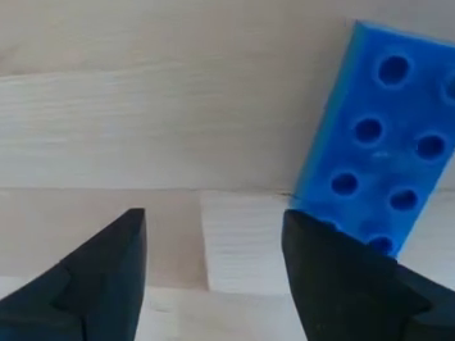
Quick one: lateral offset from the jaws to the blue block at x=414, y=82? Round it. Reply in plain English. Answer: For the blue block at x=414, y=82: 0.05 m to the right.
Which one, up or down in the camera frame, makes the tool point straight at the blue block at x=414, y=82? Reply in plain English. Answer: Go up.
